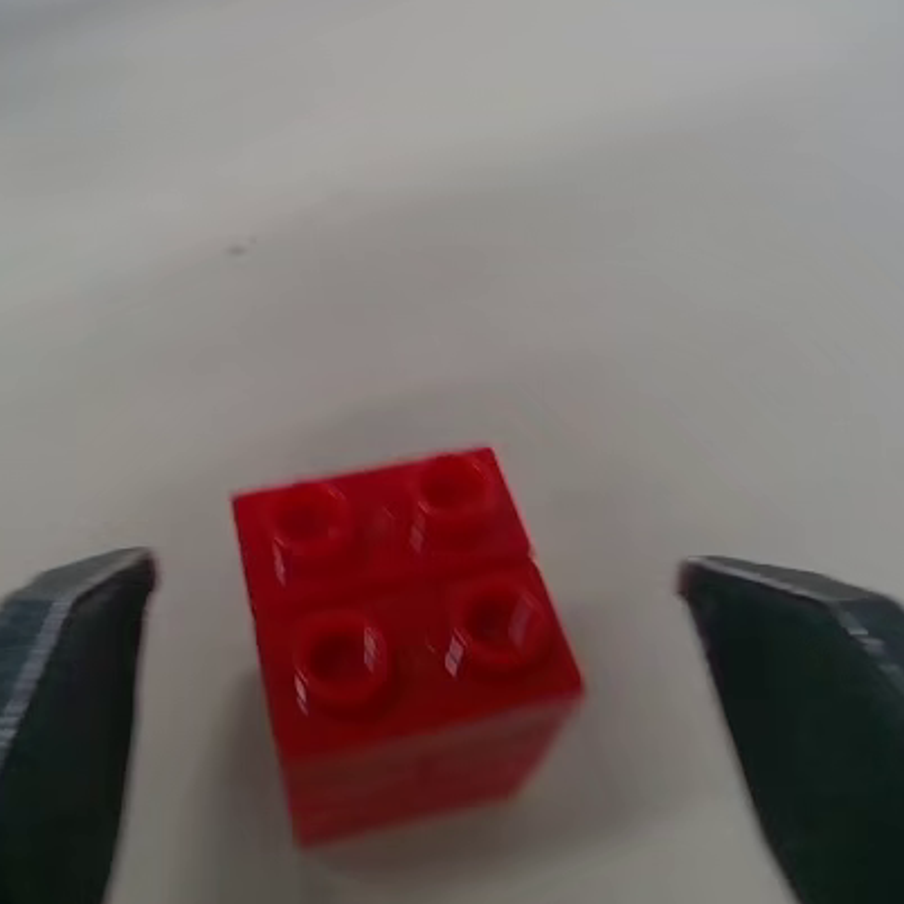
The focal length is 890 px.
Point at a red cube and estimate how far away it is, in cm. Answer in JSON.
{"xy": [403, 633], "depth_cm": 9.7}
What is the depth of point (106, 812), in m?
0.080
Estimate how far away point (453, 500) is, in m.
0.108
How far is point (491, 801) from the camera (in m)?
0.111
